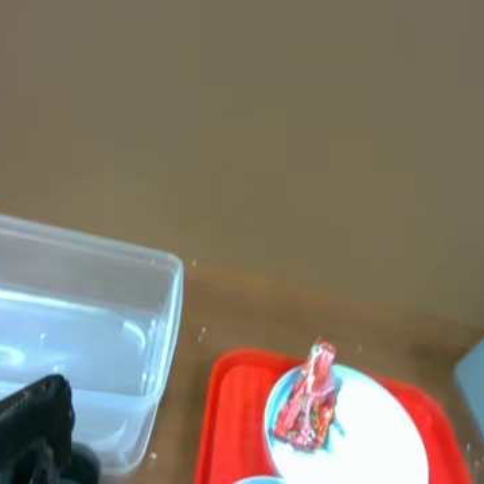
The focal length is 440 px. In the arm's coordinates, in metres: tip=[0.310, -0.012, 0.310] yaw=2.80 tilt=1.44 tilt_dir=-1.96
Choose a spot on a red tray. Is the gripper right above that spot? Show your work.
Red tray: at (249, 370)
Where the gripper would land: below the image
Offset right in the image ≈ 0.067 m
Offset up in the image ≈ 0.277 m
Image right, in the arm's axes = (cos(yaw), sin(yaw)) = (cos(2.80), sin(2.80)) = (-0.942, 0.335)
Image up, in the arm's axes = (-sin(yaw), cos(yaw)) = (-0.335, -0.942)
Move = offset right × image right + offset up × image up = 0.067 × (-0.942, 0.335) + 0.277 × (-0.335, -0.942) = (-0.156, -0.238) m
New position = tip + move = (0.310, -0.012) + (-0.156, -0.238) = (0.154, -0.250) m
Length of the move = √((-0.156)² + (-0.238)²) = 0.285 m
Lined up (within 0.02 m)? 0.285 ≥ 0.02, so no
